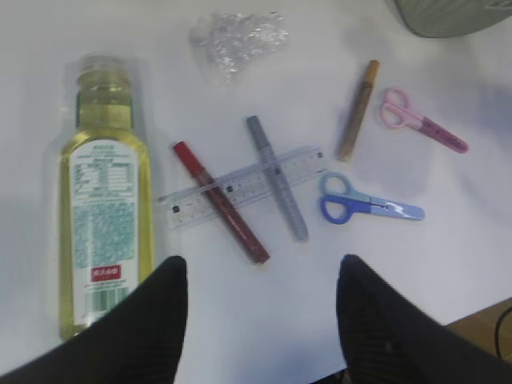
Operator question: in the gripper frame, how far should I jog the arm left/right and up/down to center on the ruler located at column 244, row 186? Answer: left: 1.5 centimeters, then down: 6.1 centimeters
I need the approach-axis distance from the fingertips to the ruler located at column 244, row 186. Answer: 22.9 centimeters
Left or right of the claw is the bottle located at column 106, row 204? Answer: left
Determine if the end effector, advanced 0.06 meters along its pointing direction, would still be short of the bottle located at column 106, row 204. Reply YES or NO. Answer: YES
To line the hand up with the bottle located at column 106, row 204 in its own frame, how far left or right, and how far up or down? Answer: left: 10.4 centimeters, then down: 3.8 centimeters
